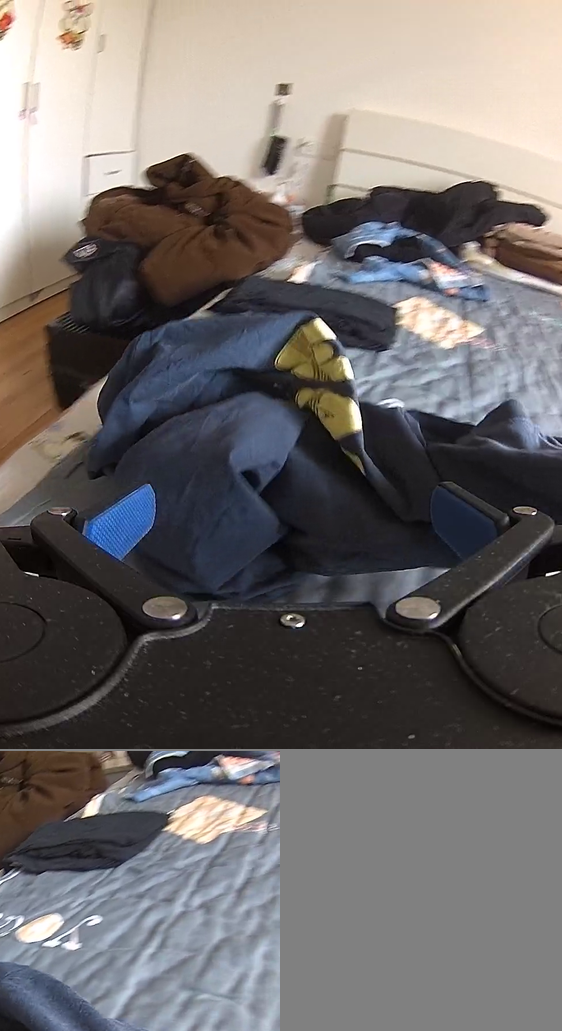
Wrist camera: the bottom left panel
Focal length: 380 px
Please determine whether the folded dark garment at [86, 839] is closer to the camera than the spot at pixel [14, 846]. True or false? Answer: true
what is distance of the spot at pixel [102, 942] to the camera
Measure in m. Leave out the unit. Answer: 0.462
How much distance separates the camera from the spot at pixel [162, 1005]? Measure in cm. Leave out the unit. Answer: 35.6
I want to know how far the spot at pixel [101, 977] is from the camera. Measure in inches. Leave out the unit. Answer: 16.0
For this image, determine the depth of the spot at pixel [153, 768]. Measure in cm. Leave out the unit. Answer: 103.3
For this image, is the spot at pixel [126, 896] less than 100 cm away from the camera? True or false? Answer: true
